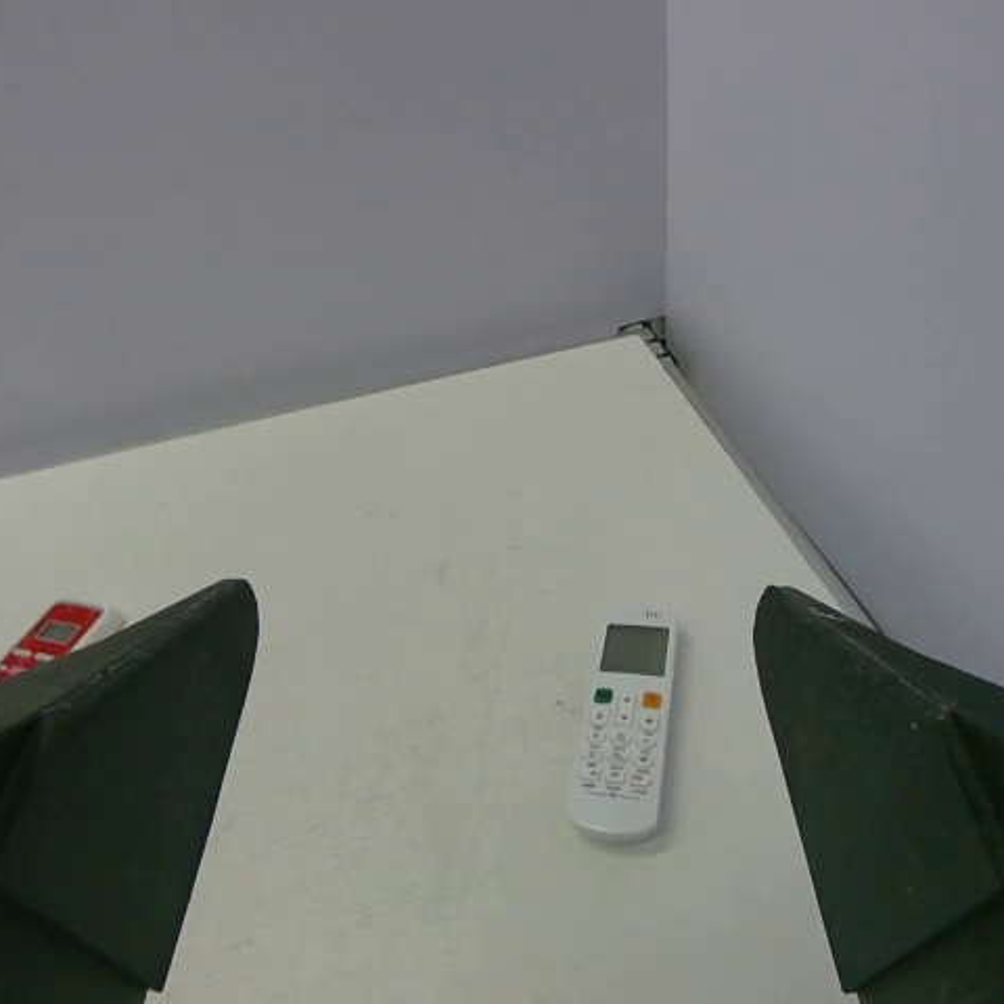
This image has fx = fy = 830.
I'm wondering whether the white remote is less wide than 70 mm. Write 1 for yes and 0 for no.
1
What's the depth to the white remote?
The camera sees the white remote at a depth of 435 mm.
